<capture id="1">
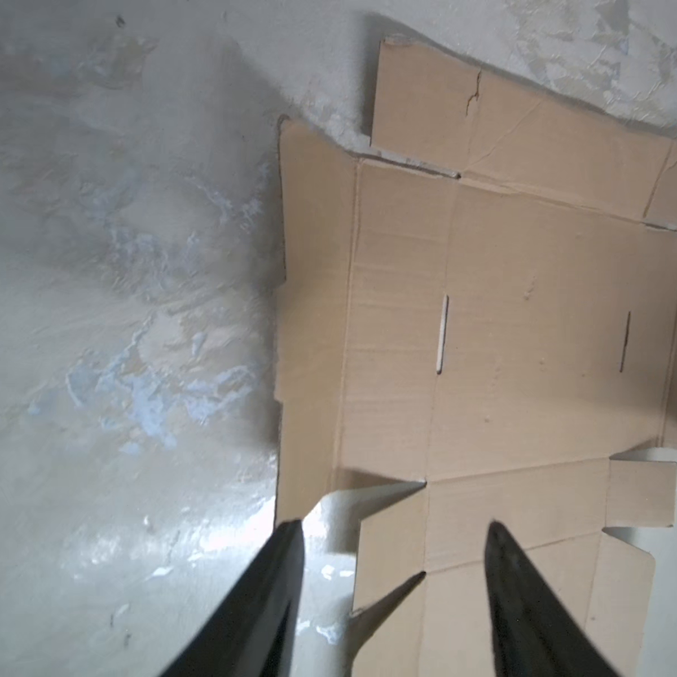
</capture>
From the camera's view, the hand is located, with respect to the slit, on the left.
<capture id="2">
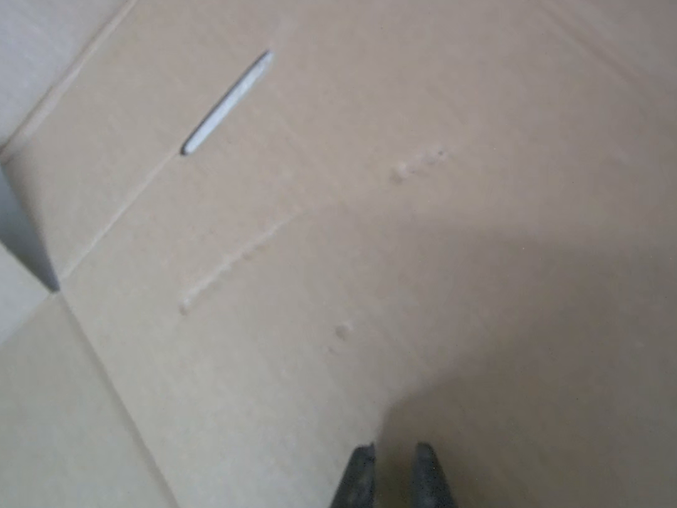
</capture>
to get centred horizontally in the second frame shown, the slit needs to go right.
